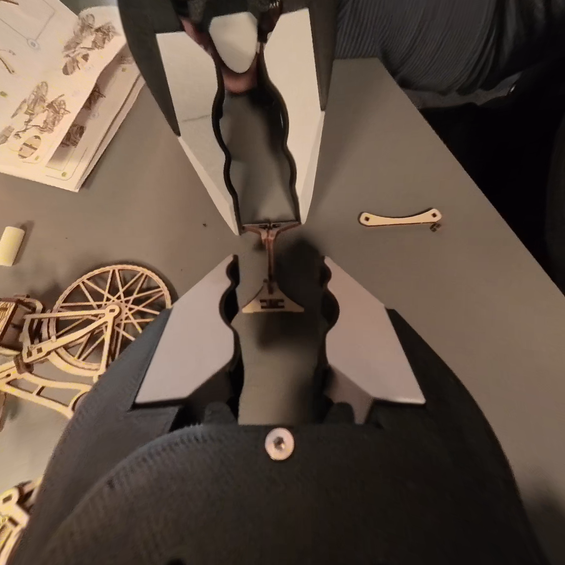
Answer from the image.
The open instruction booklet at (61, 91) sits 17.5 cm from the camera.
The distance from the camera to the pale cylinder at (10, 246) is 16.4 cm.
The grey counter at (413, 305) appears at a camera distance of 15.7 cm.
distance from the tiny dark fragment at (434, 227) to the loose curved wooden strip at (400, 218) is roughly 2.5 cm
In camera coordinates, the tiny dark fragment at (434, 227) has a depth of 16.7 cm.
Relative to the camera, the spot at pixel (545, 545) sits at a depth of 12.6 cm.
